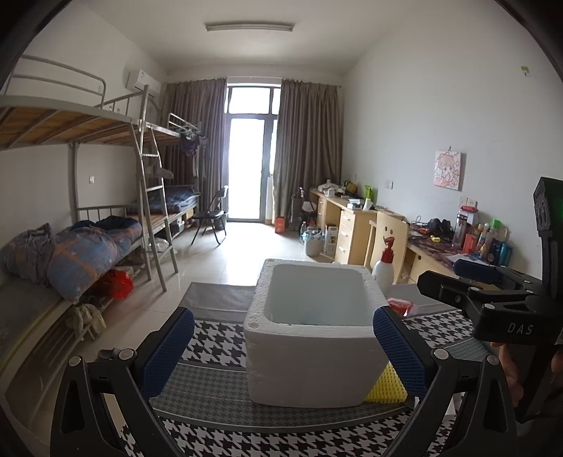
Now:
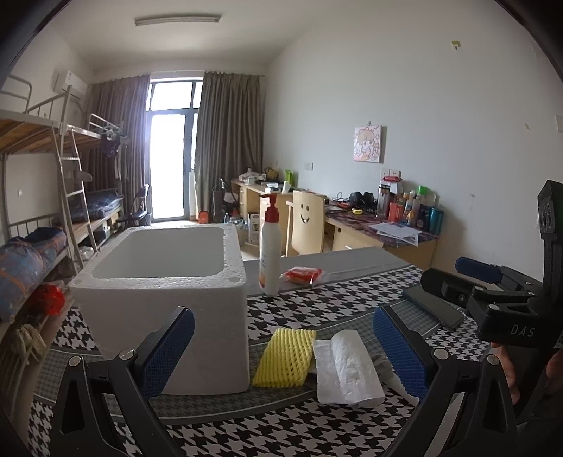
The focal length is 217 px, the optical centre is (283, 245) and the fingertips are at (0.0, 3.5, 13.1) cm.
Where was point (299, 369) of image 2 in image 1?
[403, 389]
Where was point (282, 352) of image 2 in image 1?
[388, 375]
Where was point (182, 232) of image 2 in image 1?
[320, 271]
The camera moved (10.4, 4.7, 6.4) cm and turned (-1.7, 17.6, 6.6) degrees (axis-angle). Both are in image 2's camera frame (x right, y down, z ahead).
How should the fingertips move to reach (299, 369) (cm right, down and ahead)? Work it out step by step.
In image 1: (403, 389)
Lens distortion: too large to triangulate
Depth by eye ≈ 22.1 cm
Right of the camera ≈ 1.9 cm
Down from the camera ≈ 14.4 cm
Offset = (right, down, depth) - fingertips = (1.9, 14.4, 22.1) - (0.0, 3.5, 13.1) = (1.9, 10.9, 9.0) cm
Between the fingers? no
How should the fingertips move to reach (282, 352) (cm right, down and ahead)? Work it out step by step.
In image 1: (388, 375)
Lens distortion: too large to triangulate
Depth by eye ≈ 26.1 cm
Right of the camera ≈ -0.2 cm
Down from the camera ≈ 14.1 cm
Offset = (right, down, depth) - fingertips = (-0.2, 14.1, 26.1) - (0.0, 3.5, 13.1) = (-0.2, 10.6, 13.0) cm
Between the fingers? no
